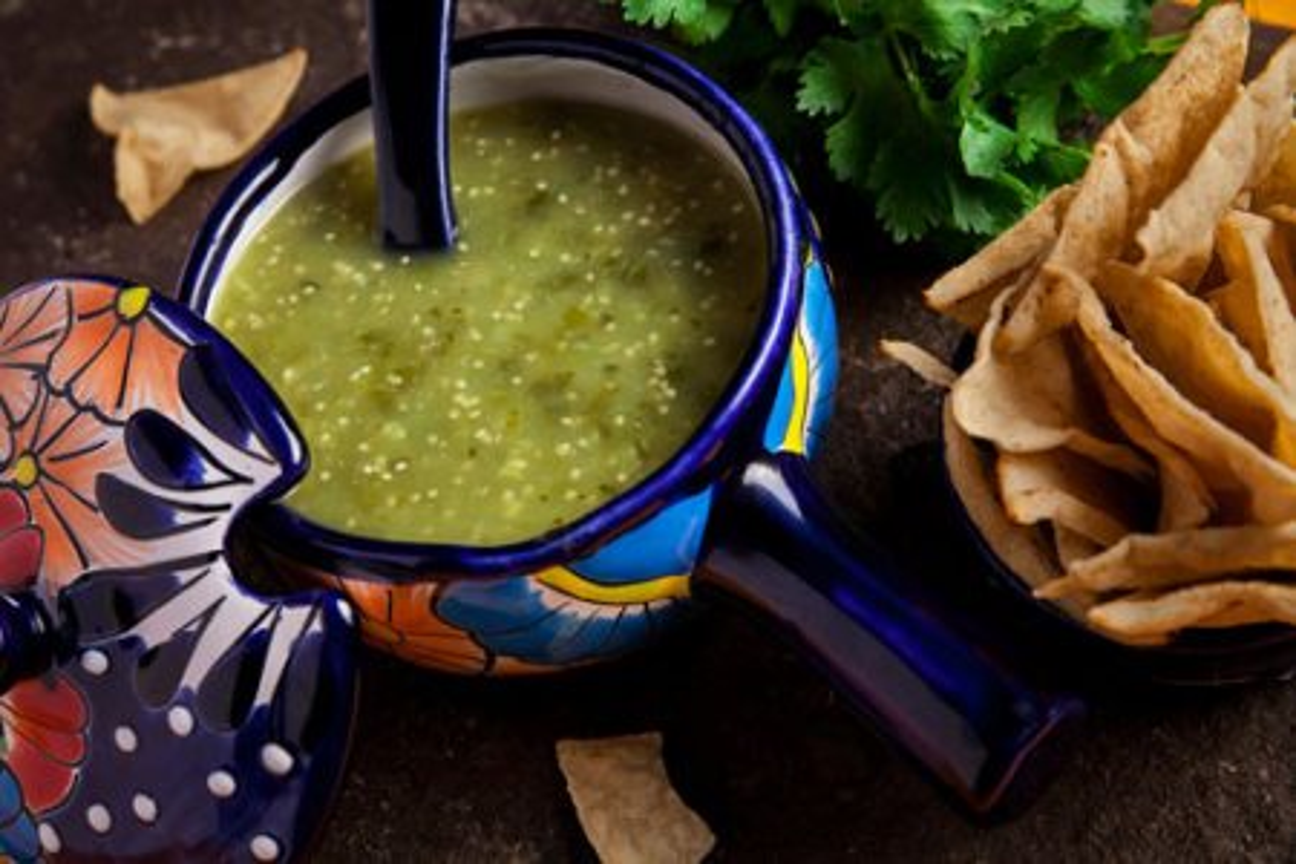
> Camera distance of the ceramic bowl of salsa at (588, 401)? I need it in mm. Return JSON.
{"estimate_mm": 630}
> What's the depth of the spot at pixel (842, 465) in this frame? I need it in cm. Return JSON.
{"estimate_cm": 71.7}
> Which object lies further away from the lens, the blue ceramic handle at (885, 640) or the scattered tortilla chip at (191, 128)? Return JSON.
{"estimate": "scattered tortilla chip"}
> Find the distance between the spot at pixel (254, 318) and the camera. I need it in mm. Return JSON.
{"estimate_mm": 658}
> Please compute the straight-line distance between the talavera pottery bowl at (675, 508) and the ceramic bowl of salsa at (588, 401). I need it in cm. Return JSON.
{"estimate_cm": 3.1}
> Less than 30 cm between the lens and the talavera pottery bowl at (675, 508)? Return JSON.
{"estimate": false}
